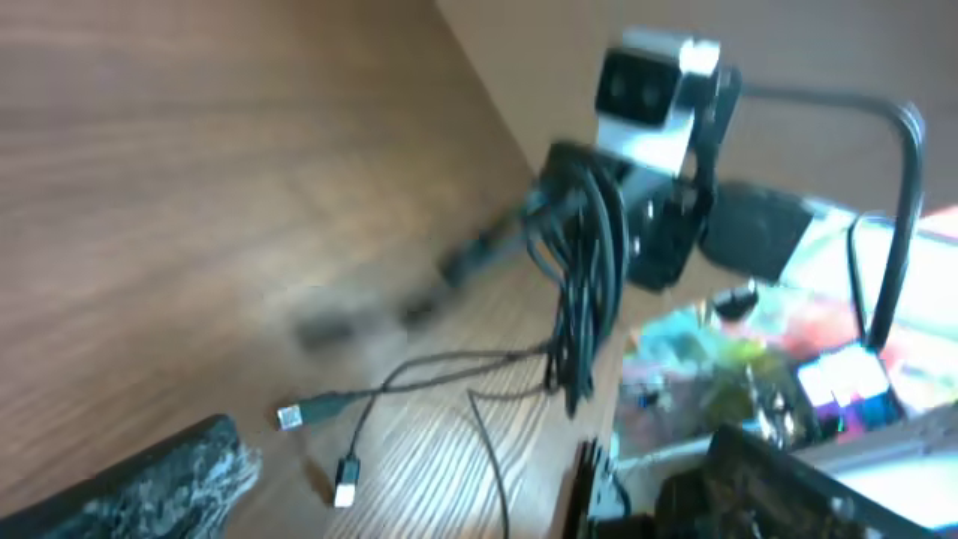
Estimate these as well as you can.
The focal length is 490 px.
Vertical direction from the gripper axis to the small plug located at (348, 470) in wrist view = down
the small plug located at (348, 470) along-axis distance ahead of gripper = 160 millimeters
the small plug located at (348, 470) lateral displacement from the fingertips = 87 millimeters to the left
